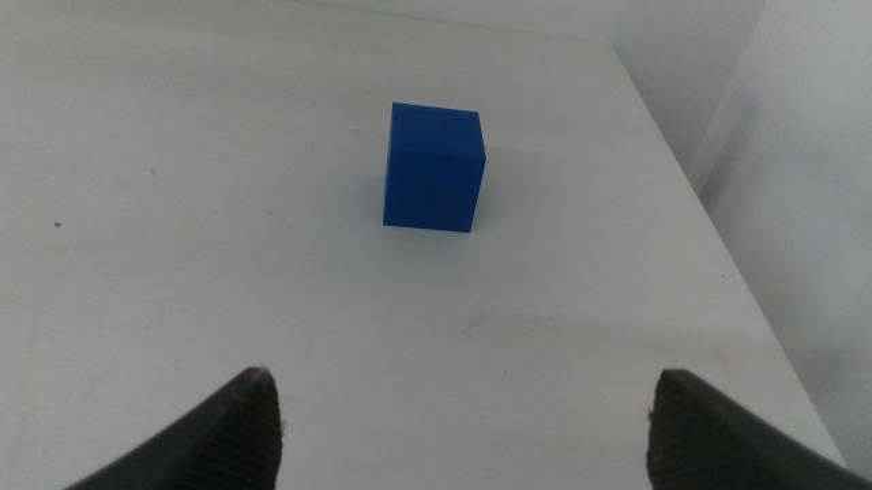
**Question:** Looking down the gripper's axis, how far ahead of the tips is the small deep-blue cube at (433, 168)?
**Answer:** 225 mm.

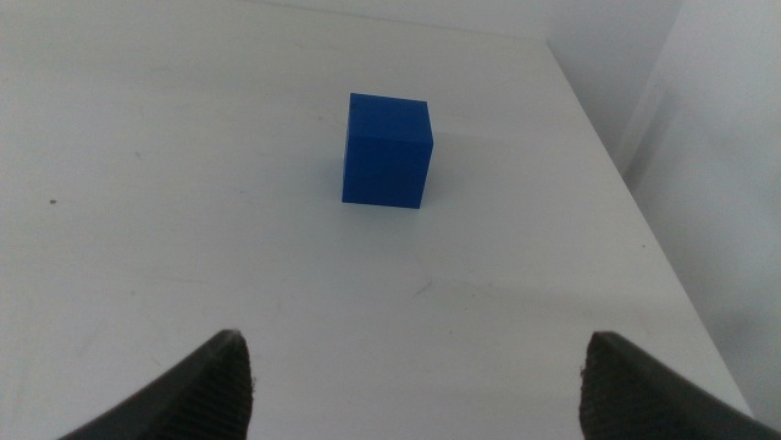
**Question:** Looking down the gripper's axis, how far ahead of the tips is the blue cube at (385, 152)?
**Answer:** 227 mm.

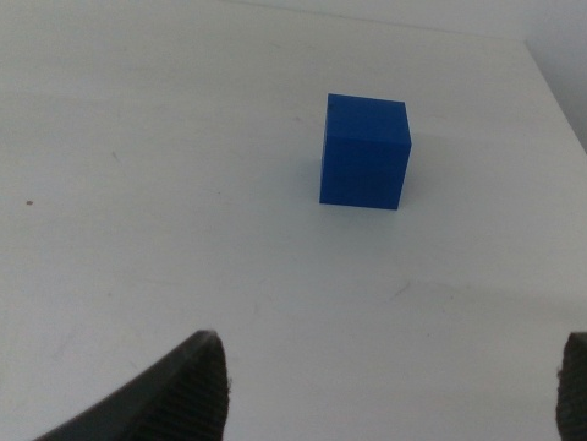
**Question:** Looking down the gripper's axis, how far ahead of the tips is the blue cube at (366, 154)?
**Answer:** 223 mm.

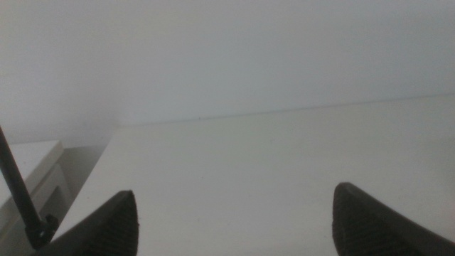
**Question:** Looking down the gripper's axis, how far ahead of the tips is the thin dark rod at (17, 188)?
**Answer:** 273 mm.

